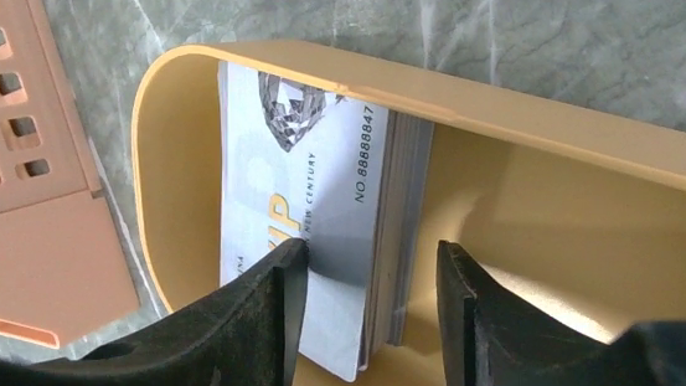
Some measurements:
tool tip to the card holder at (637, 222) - 2.7 in
